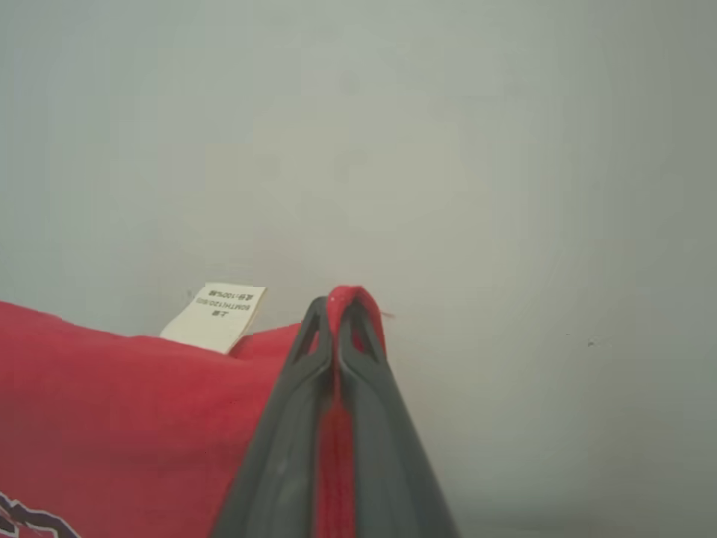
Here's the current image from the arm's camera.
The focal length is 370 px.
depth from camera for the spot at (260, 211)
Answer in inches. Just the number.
20.2

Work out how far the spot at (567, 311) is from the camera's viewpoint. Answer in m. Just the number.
0.458

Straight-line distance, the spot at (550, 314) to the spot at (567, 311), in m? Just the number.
0.021

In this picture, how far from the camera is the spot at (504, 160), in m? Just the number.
0.444

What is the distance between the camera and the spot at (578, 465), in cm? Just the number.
49.5

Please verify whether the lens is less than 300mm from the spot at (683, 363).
no

